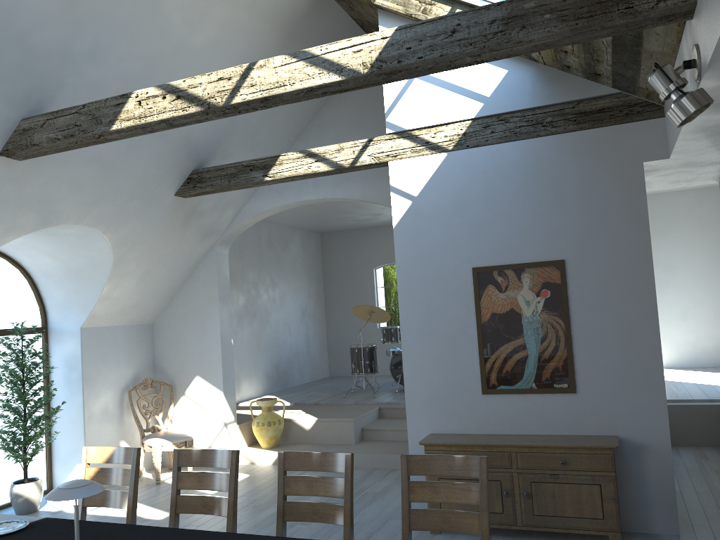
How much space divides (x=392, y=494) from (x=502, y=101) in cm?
377

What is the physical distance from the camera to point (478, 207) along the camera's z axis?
17.1 ft

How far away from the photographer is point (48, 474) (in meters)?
6.98

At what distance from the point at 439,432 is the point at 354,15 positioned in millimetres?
4090

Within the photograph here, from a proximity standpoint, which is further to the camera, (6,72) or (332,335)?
(332,335)

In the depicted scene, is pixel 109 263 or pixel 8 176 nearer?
pixel 8 176

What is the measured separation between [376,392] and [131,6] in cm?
675

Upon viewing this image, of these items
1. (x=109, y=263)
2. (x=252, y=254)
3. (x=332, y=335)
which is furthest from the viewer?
(x=332, y=335)

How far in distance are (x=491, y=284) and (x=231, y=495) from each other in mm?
2644

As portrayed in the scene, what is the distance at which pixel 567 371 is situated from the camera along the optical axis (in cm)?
489

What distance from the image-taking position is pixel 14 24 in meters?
3.97

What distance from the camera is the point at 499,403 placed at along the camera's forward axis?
200 inches

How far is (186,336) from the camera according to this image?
781 cm

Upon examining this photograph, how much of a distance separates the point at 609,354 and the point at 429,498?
224cm

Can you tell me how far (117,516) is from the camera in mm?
5916

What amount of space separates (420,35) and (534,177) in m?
2.05

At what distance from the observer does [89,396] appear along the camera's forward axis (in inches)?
274

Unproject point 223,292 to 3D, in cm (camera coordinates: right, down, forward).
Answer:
(-170, 28, 777)

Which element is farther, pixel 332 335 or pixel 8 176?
pixel 332 335

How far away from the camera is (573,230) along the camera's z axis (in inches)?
193

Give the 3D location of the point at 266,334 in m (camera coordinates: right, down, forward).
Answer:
(-1.59, 1.09, 10.57)

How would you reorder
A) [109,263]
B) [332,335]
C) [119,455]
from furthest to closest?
[332,335] → [109,263] → [119,455]

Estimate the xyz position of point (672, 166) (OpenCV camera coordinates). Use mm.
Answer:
(2502, -825, 4992)
